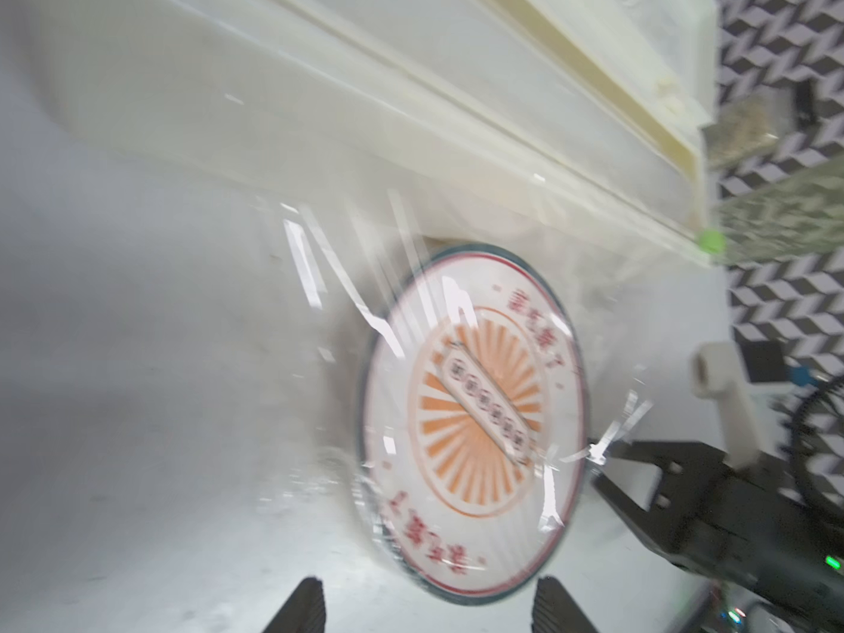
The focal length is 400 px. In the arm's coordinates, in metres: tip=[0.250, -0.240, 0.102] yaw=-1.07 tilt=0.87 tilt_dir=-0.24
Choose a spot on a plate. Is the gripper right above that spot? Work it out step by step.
Plate: pixel (471, 412)
Spot straight below the gripper: (257, 504)
Offset right in the image ≈ 0.116 m
Offset up in the image ≈ 0.032 m
Image right, in the arm's axes = (cos(yaw), sin(yaw)) = (cos(-1.07), sin(-1.07)) = (0.480, -0.877)
Image up, in the arm's axes = (-sin(yaw), cos(yaw)) = (0.877, 0.480)
Move = offset right * image right + offset up * image up = 0.116 * (0.480, -0.877) + 0.032 * (0.877, 0.480) = (0.084, -0.086) m
Target = tip + move = (0.250, -0.240) + (0.084, -0.086) = (0.334, -0.326) m
Length of the move = sqrt(0.084^2 + (-0.086)^2) = 0.120 m
Lined up (within 0.02 m)? 0.120 >= 0.02, so no
